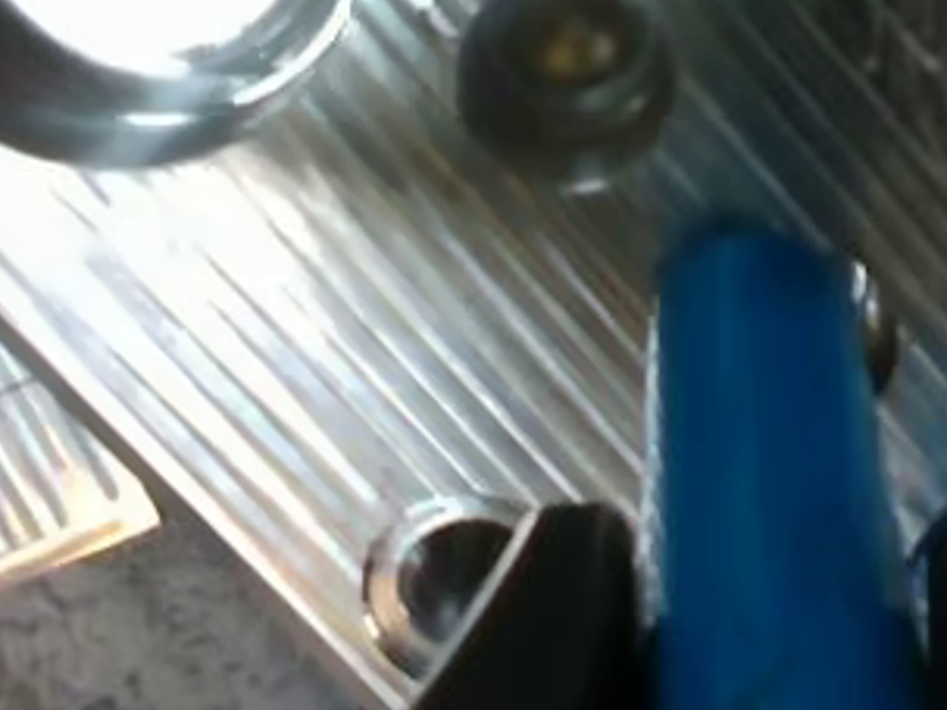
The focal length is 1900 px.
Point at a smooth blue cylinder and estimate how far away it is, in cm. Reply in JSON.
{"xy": [789, 658], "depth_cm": 9.9}
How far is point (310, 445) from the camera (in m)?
0.167
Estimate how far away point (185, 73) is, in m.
0.159
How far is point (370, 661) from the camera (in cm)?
17.2
